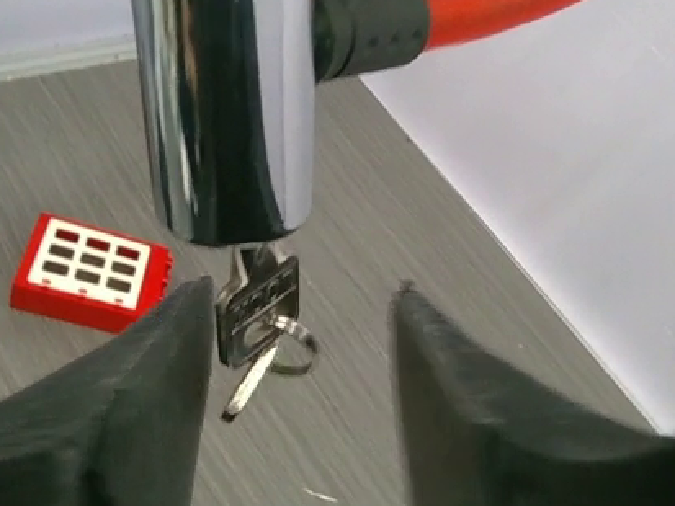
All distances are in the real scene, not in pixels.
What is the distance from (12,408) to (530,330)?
2.106 feet

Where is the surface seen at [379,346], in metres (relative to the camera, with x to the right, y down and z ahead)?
(0.035, 0.078, 0.597)

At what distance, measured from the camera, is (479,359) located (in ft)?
0.33

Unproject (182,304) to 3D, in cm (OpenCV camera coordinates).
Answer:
(-2.8, 0.9, 12.8)

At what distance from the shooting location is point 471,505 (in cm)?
8.0

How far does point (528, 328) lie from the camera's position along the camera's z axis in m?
0.68

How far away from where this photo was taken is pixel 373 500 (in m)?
0.52

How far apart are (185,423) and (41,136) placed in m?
0.52

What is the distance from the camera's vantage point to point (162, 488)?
0.349ft

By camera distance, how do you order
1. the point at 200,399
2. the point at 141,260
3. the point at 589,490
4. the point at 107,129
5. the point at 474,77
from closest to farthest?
the point at 589,490, the point at 200,399, the point at 141,260, the point at 107,129, the point at 474,77

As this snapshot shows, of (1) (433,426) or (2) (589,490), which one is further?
(1) (433,426)

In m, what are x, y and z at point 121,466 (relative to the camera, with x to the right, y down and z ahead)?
(-0.025, 0.025, 0.083)

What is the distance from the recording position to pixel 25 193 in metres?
0.54

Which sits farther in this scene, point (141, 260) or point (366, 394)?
point (366, 394)

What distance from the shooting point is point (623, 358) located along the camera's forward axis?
2.294 ft

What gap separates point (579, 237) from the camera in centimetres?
69.3

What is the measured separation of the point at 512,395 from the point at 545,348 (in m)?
0.62

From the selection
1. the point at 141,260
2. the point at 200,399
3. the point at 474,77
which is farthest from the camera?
the point at 474,77

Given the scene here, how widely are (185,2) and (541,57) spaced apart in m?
0.63

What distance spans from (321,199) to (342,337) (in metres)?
0.14

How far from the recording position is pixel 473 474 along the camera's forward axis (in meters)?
0.08

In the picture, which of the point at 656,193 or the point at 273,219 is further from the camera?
the point at 656,193

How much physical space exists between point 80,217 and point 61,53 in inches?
7.45
